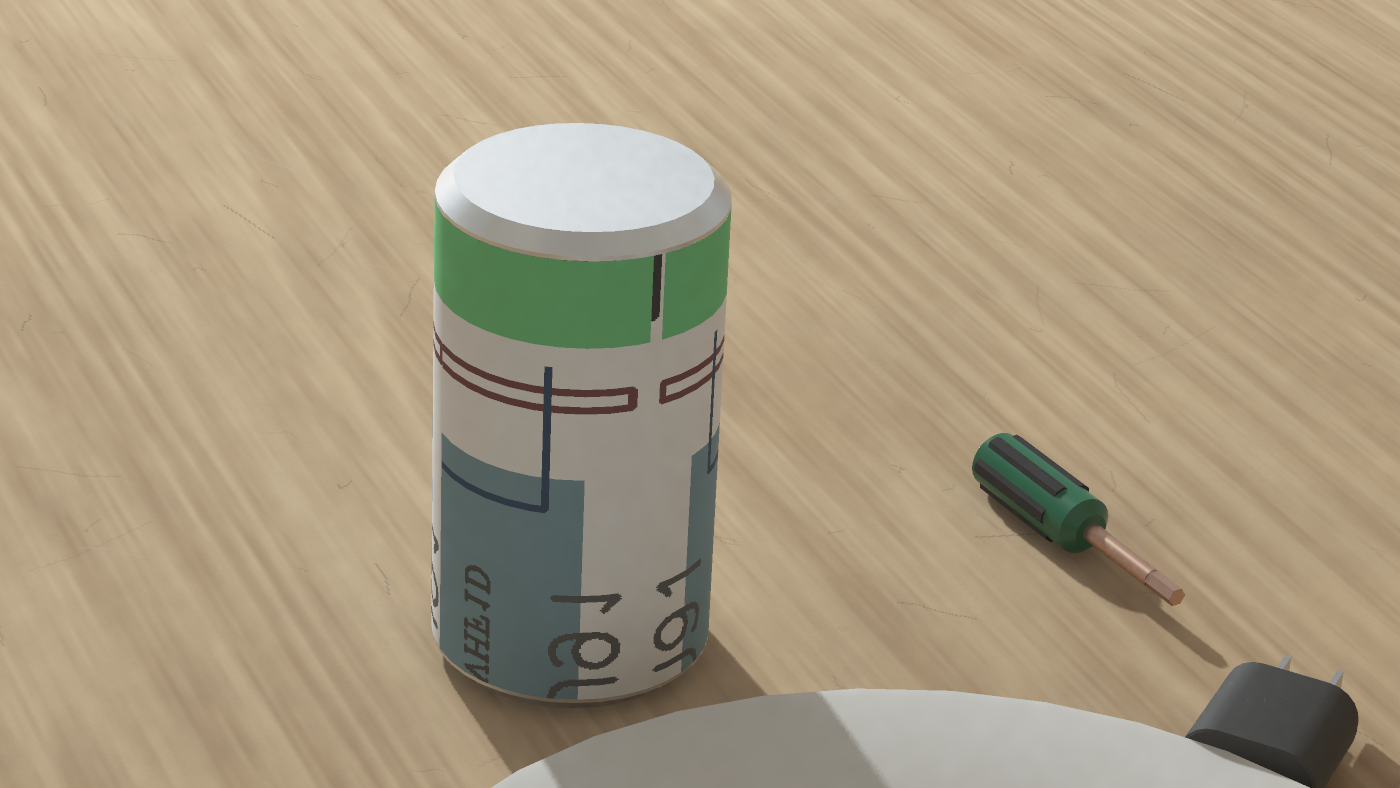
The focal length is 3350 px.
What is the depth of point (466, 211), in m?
0.727
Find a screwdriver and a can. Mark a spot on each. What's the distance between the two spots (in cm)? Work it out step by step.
Screwdriver: at (1058, 506), depth ≈ 84.0 cm
Can: at (576, 410), depth ≈ 73.3 cm
Difference in the image plane ≈ 12.0 cm
Depth difference = 84.0 − 73.3 = 10.7 cm
Distance = √(difference in the image plane² + depth difference²) = √(12.0² + 10.7²) = 16.1 cm
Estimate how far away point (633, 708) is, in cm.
77.6
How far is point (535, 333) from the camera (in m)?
0.725
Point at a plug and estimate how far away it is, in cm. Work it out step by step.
Position in the image: (1281, 721)
Edge pixels: (1220, 686), (1353, 740)
Size in the image = √((1353 − 1220)² + (740 − 686)²) = 144 px
True size ≈ 3.2 cm
Distance from the camera = focal length × true size ÷ size in the image = 3350 × 3.2 ÷ 144 = 74.4 cm
